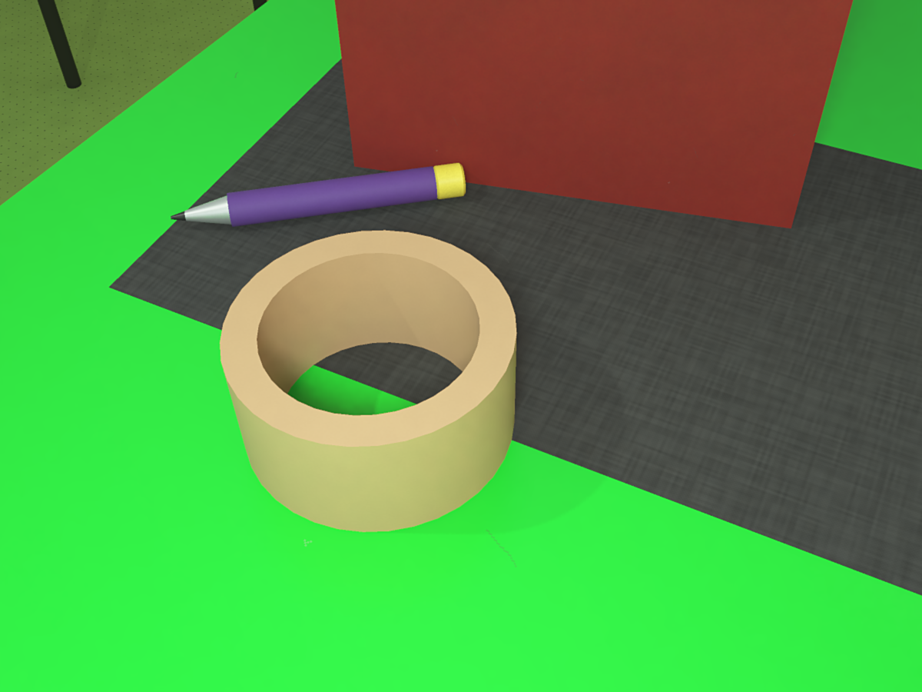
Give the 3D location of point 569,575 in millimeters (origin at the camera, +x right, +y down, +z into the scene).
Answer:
(36, 76, 353)

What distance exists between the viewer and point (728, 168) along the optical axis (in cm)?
45.1

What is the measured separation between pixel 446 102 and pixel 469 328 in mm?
124

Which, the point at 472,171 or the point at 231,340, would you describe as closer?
the point at 231,340

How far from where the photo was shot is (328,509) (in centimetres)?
35.9

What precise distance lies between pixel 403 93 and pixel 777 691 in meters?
0.283

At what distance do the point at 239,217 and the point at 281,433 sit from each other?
0.521ft

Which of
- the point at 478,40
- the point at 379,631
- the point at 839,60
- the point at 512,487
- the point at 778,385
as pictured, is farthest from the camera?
the point at 839,60

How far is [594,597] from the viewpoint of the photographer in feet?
1.140

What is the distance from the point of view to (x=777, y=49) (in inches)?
16.02

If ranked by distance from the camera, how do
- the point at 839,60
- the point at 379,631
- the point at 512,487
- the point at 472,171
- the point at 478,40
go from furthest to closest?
the point at 839,60, the point at 472,171, the point at 478,40, the point at 512,487, the point at 379,631

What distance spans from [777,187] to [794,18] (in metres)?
0.079

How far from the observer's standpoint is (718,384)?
407mm

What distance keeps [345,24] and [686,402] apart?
20.9cm

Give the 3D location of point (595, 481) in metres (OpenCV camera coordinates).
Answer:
(0.047, 0.048, 0.378)

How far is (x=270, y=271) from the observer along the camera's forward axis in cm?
38.5

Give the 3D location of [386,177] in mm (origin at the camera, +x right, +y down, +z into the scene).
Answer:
(-33, -75, 472)

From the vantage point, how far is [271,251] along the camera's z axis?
0.463 metres

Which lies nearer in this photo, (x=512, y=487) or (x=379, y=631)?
(x=379, y=631)

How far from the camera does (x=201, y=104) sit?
54.0 cm

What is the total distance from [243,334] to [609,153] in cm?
18.6

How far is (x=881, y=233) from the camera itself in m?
0.463

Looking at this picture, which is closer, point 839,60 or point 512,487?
point 512,487
